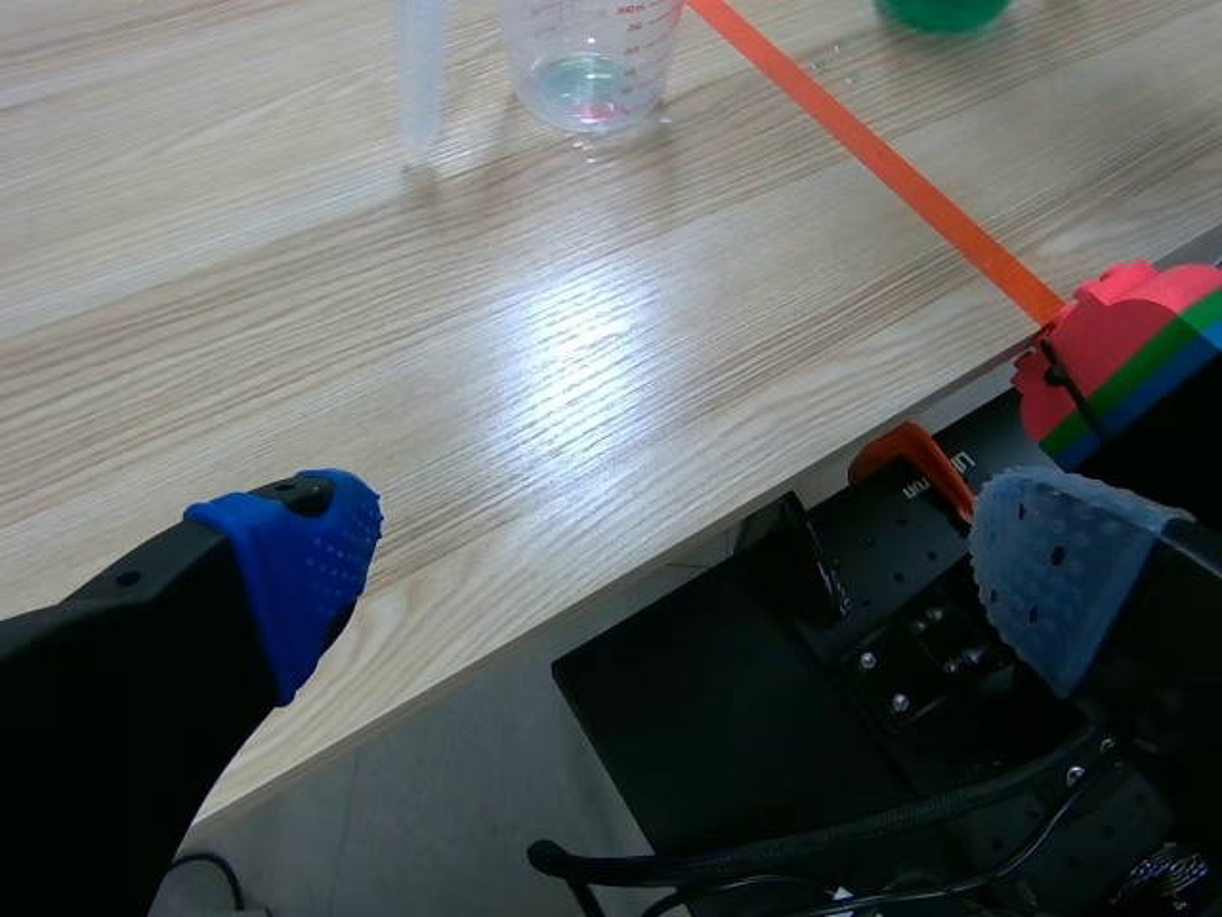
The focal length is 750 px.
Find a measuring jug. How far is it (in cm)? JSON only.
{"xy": [587, 58], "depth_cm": 31.6}
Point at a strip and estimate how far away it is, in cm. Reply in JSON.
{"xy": [919, 191], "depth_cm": 35.0}
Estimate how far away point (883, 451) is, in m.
0.552
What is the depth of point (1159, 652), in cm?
8.2
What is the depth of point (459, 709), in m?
0.925
